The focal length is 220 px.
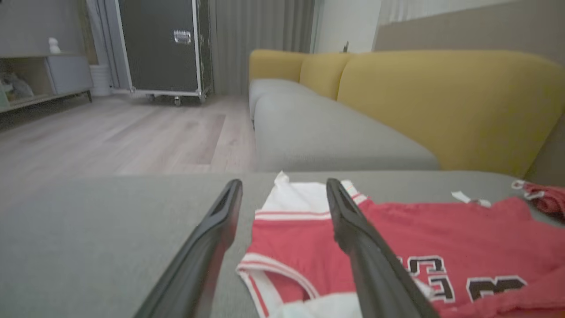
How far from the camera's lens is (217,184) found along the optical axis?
0.359m

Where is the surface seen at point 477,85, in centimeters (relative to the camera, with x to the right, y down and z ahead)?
(59.4, -25.2, 62.8)

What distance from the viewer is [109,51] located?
9.361 feet

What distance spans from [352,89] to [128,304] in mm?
1480

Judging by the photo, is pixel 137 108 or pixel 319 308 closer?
pixel 319 308

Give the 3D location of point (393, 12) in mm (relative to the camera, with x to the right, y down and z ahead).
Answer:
(826, -1161, 1551)

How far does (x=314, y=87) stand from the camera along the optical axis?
207.2 cm

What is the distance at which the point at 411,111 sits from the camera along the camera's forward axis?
88.0cm

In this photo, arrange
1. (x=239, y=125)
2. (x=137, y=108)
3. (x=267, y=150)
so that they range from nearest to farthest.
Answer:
(x=267, y=150), (x=239, y=125), (x=137, y=108)

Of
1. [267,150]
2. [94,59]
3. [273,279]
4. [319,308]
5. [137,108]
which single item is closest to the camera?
[319,308]

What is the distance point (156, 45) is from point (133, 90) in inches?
20.69

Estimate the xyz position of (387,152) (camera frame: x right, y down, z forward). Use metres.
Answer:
(0.323, -0.049, 0.660)

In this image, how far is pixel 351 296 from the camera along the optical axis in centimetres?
17.1

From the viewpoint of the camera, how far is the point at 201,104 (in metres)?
2.547

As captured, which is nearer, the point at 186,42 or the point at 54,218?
the point at 54,218

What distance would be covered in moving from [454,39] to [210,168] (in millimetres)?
1400

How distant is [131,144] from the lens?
1368 mm

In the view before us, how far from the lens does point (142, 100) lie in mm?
2524

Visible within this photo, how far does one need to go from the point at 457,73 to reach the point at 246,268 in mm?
895

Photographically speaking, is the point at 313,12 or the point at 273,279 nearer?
the point at 273,279

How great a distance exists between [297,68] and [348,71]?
1.296 meters

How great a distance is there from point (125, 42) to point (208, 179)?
246.7 centimetres

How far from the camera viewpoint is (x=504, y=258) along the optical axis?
0.765 ft
